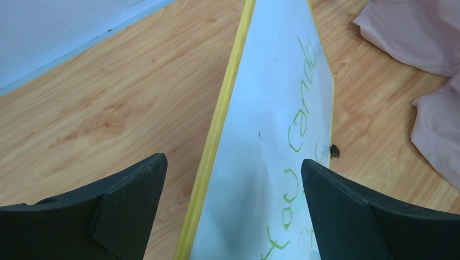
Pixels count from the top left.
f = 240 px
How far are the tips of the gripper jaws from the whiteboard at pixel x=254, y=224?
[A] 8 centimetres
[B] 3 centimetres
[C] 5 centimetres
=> [C] 5 centimetres
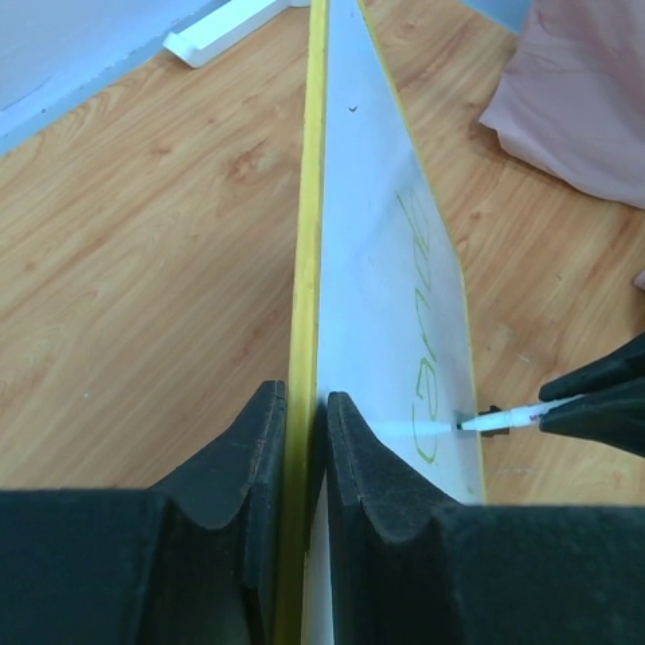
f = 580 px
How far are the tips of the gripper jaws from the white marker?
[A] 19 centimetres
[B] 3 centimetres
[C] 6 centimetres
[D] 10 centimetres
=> [A] 19 centimetres
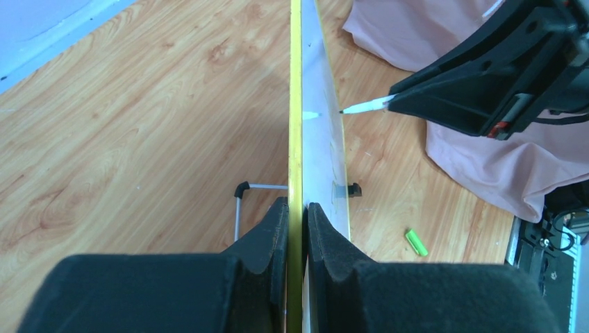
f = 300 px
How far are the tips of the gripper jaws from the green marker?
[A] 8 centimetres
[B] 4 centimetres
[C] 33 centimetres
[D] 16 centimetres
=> [C] 33 centimetres
